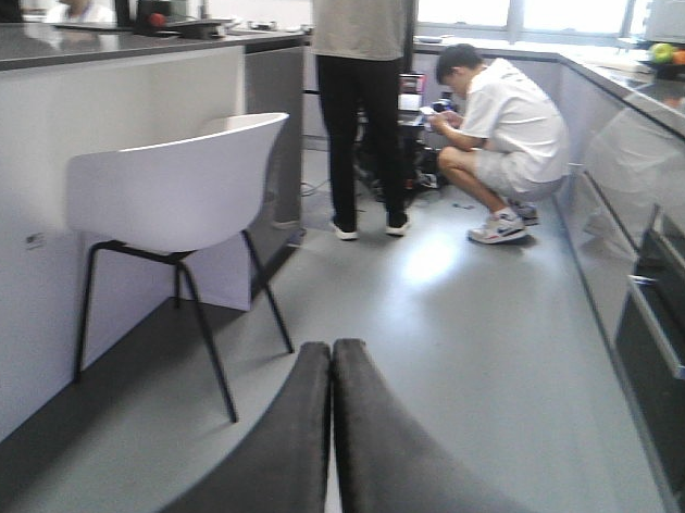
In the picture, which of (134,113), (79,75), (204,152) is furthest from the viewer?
(134,113)

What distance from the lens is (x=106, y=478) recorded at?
1264 millimetres

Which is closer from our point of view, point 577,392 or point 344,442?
point 344,442

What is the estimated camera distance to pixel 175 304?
6.484 feet

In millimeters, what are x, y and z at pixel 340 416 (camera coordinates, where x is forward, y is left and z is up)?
(96, 0, -28)

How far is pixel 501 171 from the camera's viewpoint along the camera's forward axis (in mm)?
2279

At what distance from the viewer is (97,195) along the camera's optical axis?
4.098 feet

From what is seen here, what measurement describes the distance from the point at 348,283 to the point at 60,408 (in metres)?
1.076

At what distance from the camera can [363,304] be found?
78.19 inches

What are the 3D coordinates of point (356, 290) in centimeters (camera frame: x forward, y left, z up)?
(207.9, -5.2, -13.2)

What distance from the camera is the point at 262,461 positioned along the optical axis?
73mm

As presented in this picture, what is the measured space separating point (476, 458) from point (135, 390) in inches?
37.32

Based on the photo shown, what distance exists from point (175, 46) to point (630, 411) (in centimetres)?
149.5

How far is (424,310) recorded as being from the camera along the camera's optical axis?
1964mm

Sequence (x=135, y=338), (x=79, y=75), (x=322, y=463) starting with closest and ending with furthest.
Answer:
1. (x=322, y=463)
2. (x=79, y=75)
3. (x=135, y=338)

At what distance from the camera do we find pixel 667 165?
51.19 inches

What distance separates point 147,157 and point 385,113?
127.3 centimetres

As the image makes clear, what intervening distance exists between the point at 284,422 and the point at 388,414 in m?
0.016

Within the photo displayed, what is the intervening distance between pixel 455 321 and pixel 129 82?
51.01 inches

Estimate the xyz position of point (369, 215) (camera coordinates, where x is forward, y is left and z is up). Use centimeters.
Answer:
(283.2, -14.0, 21.5)

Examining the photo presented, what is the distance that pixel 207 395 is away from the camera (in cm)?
154.0

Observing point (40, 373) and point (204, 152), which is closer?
point (204, 152)
